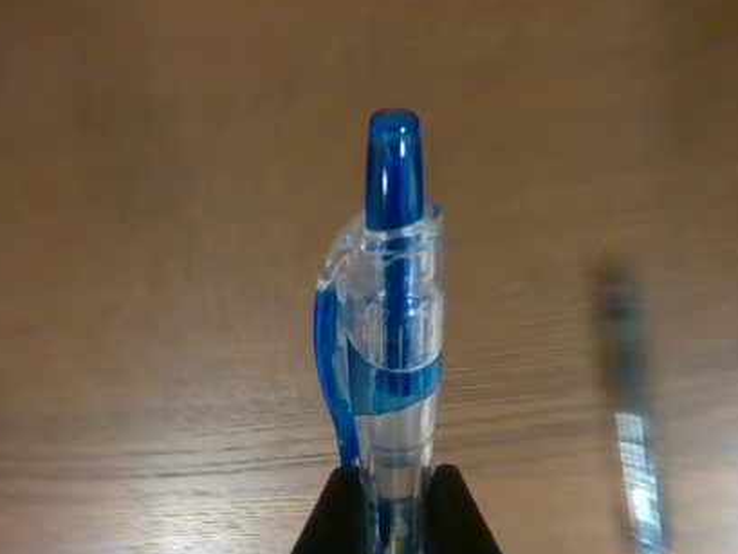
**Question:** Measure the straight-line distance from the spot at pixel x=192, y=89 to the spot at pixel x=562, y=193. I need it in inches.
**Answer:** 6 in

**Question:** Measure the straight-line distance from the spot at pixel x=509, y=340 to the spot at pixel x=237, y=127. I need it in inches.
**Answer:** 5 in

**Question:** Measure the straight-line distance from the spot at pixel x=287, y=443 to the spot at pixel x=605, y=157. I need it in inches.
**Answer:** 7 in

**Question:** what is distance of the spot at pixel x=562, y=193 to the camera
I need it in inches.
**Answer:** 8 in

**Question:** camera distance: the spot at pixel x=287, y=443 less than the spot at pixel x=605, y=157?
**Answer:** No

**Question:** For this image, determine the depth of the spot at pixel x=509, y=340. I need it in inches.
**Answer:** 9 in

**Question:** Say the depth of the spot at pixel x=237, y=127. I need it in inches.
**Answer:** 9 in

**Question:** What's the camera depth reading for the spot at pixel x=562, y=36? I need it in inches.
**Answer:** 8 in

